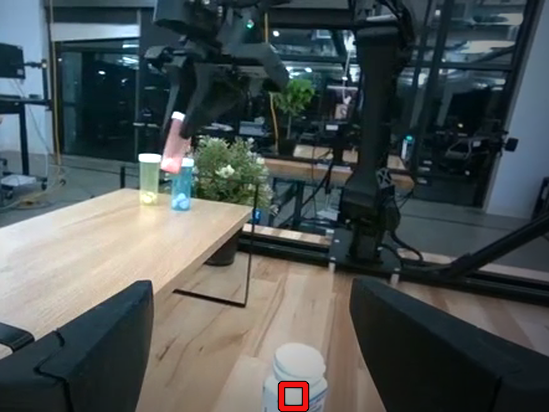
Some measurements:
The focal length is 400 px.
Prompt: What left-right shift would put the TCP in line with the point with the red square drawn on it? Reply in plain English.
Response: To line the gripper up with the point with the red square drawn on it, it needs to move 51 mm right.

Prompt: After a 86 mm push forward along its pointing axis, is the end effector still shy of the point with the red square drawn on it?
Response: Yes.

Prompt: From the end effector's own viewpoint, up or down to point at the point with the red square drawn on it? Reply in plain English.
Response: For the jaws to point directly at the point with the red square drawn on it, the camera frame direction is down.

